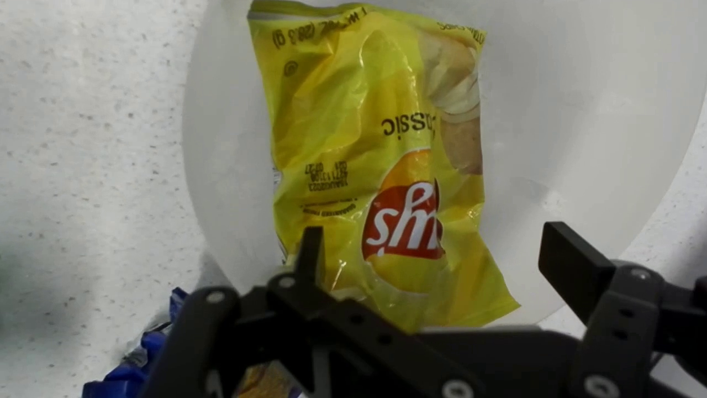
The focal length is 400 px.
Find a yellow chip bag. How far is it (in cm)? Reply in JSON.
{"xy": [367, 65], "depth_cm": 16.3}
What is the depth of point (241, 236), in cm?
23.2
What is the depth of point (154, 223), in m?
0.216
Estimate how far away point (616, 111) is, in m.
0.261
